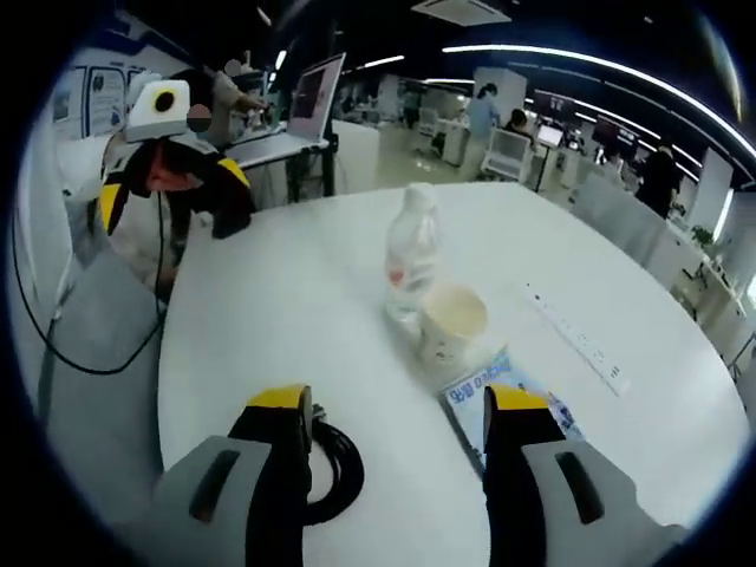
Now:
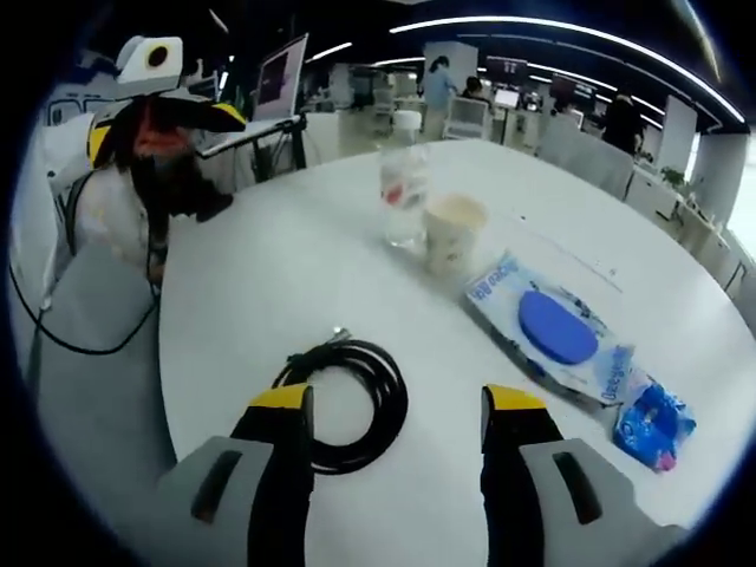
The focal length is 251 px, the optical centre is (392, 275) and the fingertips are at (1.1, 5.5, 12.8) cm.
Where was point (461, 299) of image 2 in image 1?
[441, 397]
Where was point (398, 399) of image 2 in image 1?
[356, 475]
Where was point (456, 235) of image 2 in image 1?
[446, 341]
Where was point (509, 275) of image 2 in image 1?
[499, 376]
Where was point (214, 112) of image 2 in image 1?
[219, 170]
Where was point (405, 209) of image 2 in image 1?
[407, 291]
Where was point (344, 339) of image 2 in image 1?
[320, 416]
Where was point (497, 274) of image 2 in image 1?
[486, 375]
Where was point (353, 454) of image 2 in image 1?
[321, 509]
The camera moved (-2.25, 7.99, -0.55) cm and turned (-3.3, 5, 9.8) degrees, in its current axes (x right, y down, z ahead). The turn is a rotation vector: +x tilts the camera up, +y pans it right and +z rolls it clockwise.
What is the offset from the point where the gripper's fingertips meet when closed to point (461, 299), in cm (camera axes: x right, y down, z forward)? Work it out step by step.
In image 1: (441, 397)
Lens distortion: too large to triangulate
Depth ≈ 26.8 cm
Right of the camera ≈ 7.6 cm
Down from the camera ≈ 2.7 cm
Offset = (right, down, depth) − fingertips = (7.6, 2.7, 26.8) − (1.1, 5.5, 12.8) = (6.5, -2.8, 14.0) cm
Would the fingertips close on that exact spot? no
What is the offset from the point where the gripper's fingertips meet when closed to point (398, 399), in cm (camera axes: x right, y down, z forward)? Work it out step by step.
In image 1: (356, 475)
Lens distortion: too large to triangulate
Depth ≈ 17.7 cm
Right of the camera ≈ 0.5 cm
Down from the camera ≈ 9.7 cm
Offset = (right, down, depth) − fingertips = (0.5, 9.7, 17.7) − (1.1, 5.5, 12.8) = (-0.6, 4.2, 4.9) cm
Would the fingertips close on that exact spot? no
